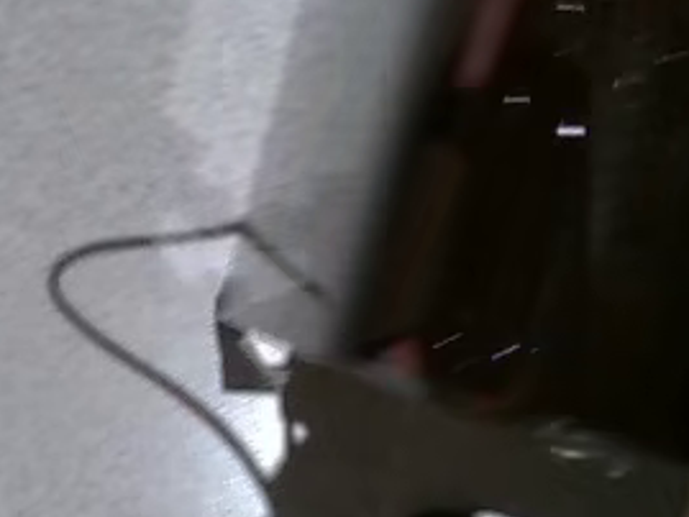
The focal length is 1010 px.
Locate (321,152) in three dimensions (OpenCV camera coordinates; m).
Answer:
(-0.012, -0.050, 0.493)

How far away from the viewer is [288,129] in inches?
19.43

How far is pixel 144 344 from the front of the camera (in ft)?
1.60

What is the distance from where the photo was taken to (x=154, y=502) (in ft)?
1.59

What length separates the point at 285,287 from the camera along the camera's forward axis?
0.49m

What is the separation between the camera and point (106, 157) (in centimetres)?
49.2

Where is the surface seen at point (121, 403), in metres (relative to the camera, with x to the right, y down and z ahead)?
(-0.110, 0.071, 0.487)

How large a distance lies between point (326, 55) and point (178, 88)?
72 mm

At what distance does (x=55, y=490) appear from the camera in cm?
48.5

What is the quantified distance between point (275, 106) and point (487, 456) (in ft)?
0.64

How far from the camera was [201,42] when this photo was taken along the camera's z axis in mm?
494

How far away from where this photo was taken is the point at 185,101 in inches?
19.41

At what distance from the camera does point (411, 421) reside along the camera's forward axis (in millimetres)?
488

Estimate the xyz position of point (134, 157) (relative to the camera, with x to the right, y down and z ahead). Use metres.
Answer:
(-0.103, -0.049, 0.492)
